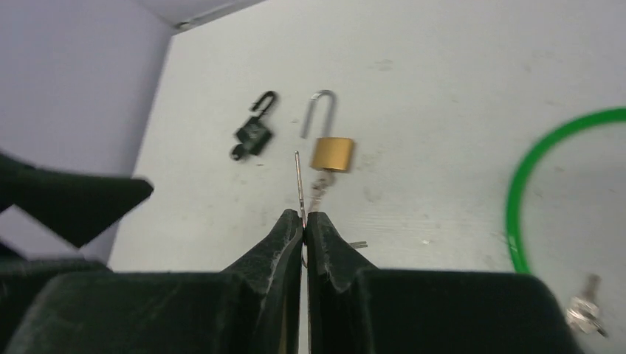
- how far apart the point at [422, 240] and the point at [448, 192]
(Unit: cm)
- That's roughly 6.2 centimetres.
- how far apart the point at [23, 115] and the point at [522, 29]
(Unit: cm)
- That's roughly 83.9 centimetres.
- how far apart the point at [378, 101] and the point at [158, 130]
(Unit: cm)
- That's roughly 53.9 centimetres.
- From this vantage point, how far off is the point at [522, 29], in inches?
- It's roughly 14.4 inches from the lens.
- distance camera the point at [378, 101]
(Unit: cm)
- Depth: 44.5 centimetres.
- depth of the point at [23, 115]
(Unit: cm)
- 61.2 centimetres from the camera.
